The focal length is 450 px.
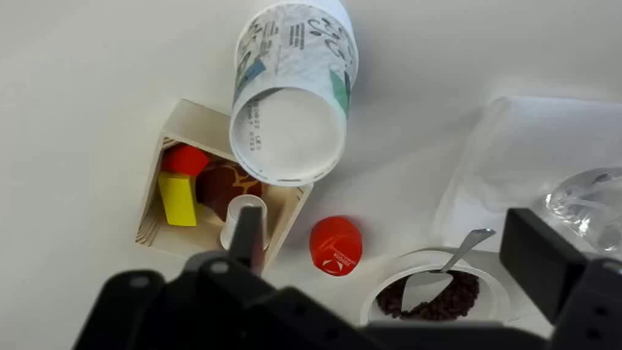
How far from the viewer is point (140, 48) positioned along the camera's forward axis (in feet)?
1.222

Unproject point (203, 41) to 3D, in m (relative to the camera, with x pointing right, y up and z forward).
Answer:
(-0.090, 0.111, 0.369)

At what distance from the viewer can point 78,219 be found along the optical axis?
1.563ft

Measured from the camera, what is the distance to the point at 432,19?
35.8 cm

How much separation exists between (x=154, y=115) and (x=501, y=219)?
356 mm

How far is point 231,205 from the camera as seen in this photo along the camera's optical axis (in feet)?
1.391

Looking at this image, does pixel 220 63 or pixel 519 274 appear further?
pixel 220 63

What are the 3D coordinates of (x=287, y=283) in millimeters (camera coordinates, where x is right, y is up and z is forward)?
(-29, -128, 529)

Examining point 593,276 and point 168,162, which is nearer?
point 593,276

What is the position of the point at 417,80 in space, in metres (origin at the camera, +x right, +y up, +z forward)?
(0.091, 0.081, 0.387)

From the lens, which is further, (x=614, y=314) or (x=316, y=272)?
(x=316, y=272)

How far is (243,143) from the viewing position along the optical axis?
275mm

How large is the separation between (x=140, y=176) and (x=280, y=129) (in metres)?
0.234

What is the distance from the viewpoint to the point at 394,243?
0.491 meters

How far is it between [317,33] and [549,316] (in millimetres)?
226

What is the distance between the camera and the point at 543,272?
136 millimetres

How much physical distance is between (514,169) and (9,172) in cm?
49.8

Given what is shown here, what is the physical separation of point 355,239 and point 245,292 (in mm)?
351

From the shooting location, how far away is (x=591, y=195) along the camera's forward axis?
1.430ft

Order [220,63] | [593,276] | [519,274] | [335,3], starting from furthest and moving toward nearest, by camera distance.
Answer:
[220,63] > [335,3] > [519,274] > [593,276]

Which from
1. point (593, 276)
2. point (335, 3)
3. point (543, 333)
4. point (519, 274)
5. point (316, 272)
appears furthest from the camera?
point (543, 333)

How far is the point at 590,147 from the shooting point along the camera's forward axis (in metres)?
0.420

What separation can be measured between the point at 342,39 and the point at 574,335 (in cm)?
26.7
